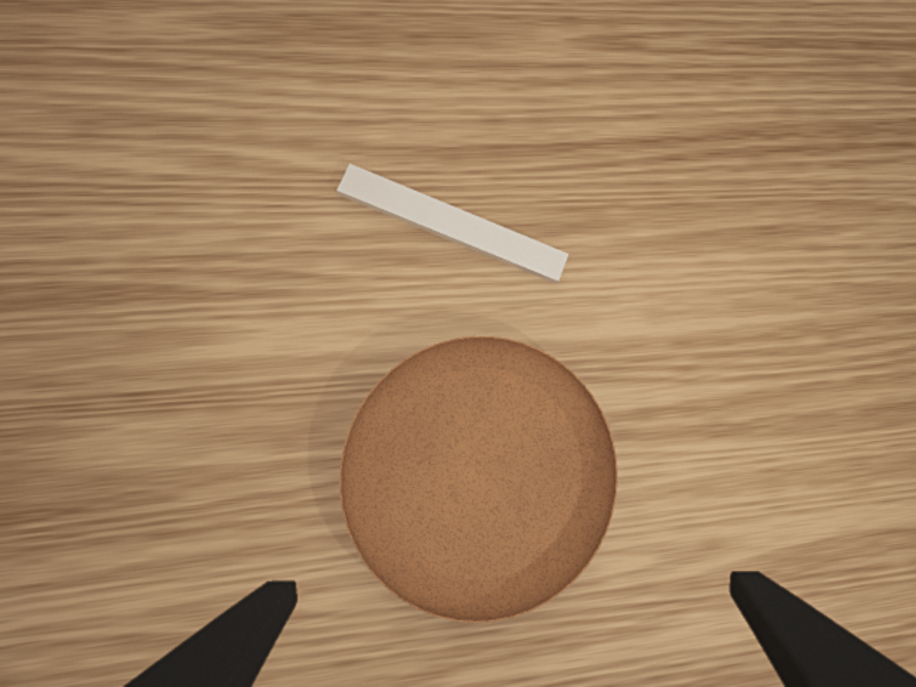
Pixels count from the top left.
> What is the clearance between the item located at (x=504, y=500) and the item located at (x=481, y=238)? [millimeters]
58
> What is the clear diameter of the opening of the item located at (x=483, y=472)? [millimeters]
178
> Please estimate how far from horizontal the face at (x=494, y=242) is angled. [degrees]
0
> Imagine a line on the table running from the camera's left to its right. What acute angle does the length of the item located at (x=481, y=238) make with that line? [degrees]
22
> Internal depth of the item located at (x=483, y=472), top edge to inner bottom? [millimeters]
21
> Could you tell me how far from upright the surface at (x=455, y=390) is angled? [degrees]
90
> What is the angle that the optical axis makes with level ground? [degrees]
80
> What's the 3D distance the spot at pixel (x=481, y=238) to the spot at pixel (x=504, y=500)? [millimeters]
187
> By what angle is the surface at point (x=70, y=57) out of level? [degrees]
0
